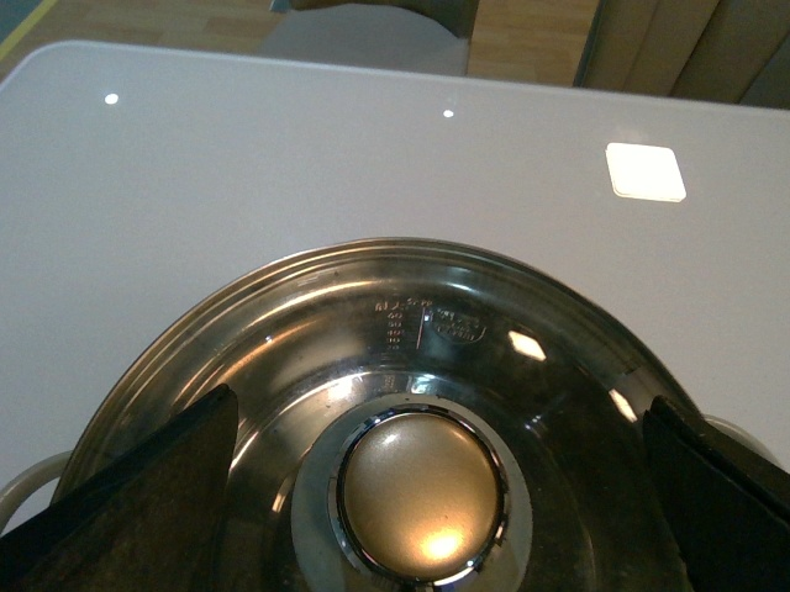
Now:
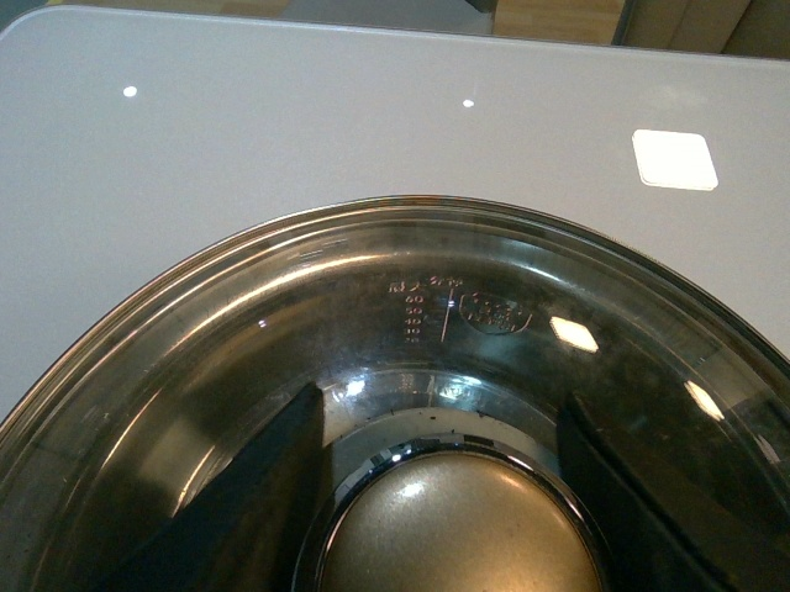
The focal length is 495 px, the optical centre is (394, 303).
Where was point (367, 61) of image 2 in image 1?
[355, 97]
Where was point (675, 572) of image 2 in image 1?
on the gripper
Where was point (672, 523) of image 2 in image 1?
on the gripper
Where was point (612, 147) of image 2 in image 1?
[585, 165]
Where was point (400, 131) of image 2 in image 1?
[389, 161]
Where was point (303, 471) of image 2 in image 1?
on the gripper
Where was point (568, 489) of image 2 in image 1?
on the gripper
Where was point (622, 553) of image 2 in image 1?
on the gripper
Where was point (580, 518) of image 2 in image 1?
on the gripper
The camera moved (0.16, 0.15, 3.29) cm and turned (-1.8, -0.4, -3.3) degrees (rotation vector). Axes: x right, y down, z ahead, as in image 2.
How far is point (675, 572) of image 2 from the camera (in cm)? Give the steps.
In image 1: it moves with the camera, so can't triangulate
Estimated depth ≈ 6.4 cm
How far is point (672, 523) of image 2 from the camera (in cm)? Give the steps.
In image 1: it moves with the camera, so can't triangulate
Estimated depth ≈ 6.5 cm
